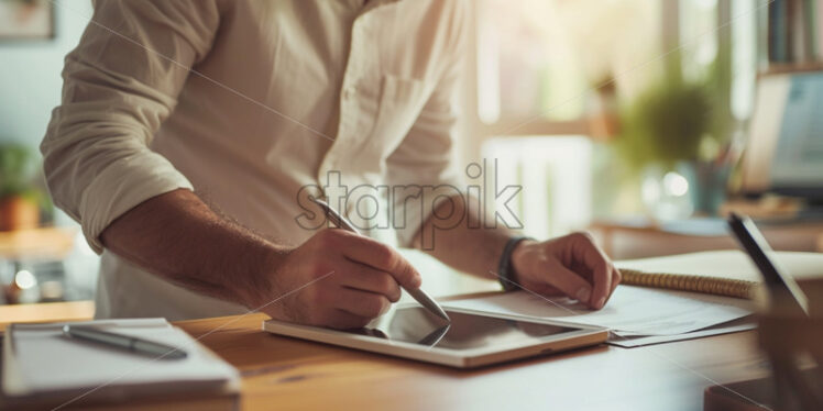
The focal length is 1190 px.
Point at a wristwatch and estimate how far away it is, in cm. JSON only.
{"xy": [507, 265], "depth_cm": 121.6}
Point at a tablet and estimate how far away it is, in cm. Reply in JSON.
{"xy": [451, 335], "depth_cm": 88.7}
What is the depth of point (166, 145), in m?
1.314
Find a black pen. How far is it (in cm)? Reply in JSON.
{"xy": [123, 342], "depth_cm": 77.8}
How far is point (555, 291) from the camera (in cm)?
111.5
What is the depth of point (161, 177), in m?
1.073
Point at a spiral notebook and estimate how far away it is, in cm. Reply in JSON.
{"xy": [713, 273], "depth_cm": 111.2}
